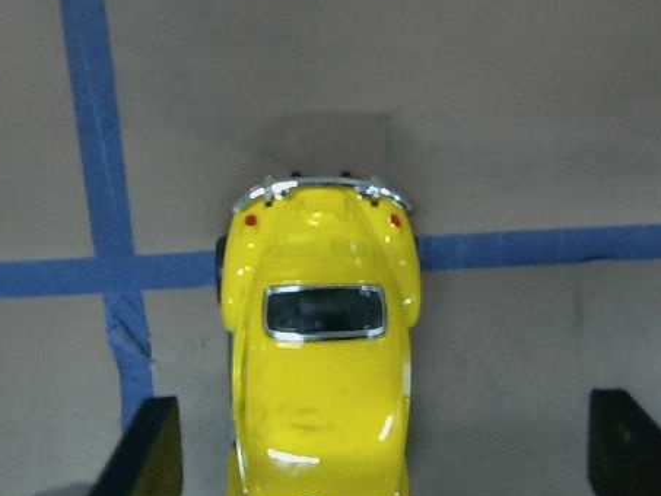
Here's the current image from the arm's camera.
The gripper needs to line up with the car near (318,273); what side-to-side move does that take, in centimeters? Something like 1.5 cm to the left.
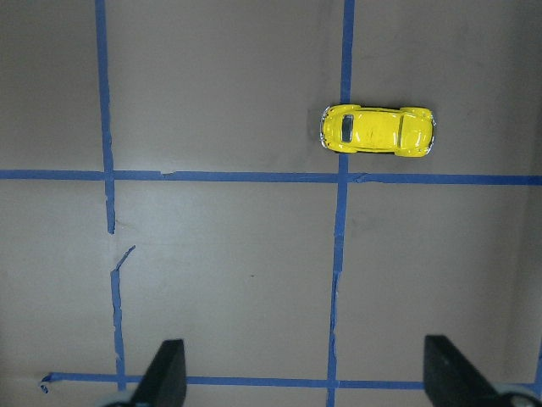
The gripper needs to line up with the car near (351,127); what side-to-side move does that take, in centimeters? Something like 6.2 cm to the right.
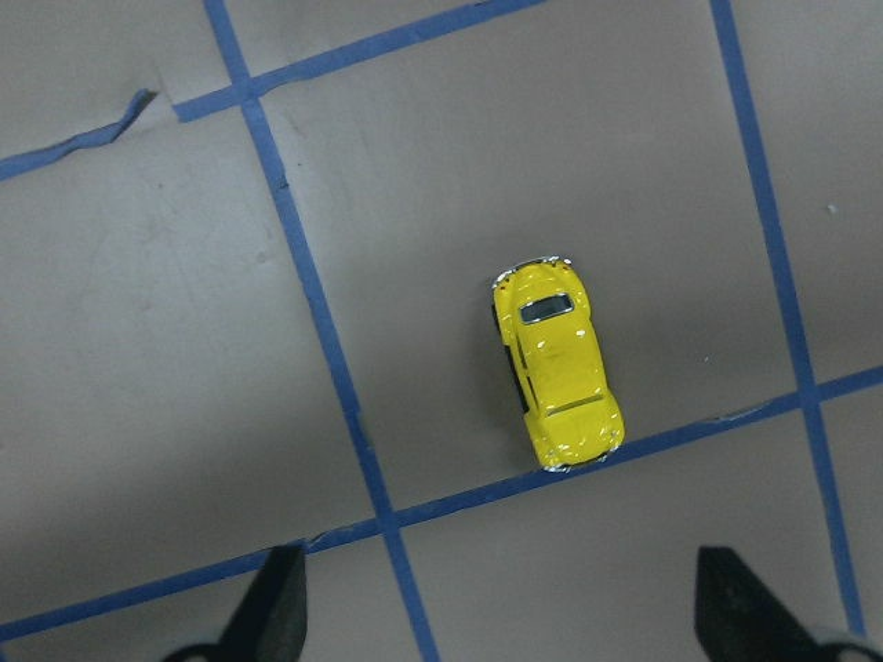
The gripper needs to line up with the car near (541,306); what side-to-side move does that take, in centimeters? Something like 3.5 cm to the right.
